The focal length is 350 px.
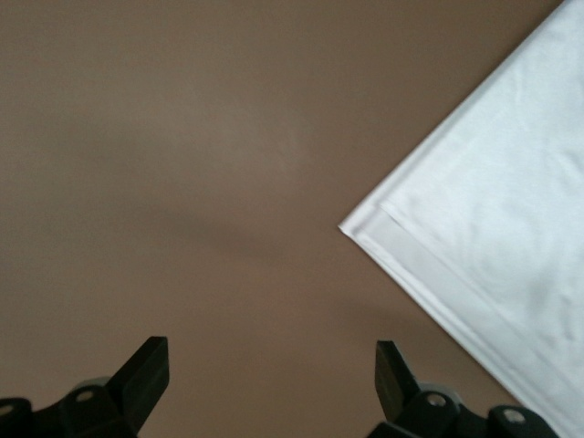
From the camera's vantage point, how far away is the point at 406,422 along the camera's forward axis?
0.093m

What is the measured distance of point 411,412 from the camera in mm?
99

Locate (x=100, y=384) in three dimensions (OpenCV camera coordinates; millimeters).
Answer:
(-64, 54, 116)

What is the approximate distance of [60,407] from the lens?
0.333ft

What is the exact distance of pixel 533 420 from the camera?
9.5 centimetres

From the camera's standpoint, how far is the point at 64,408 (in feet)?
0.329

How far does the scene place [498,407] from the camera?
0.102 meters

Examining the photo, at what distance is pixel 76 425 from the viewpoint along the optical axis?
3.56 inches

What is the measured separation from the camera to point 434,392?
108mm

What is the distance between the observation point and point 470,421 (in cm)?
10.2
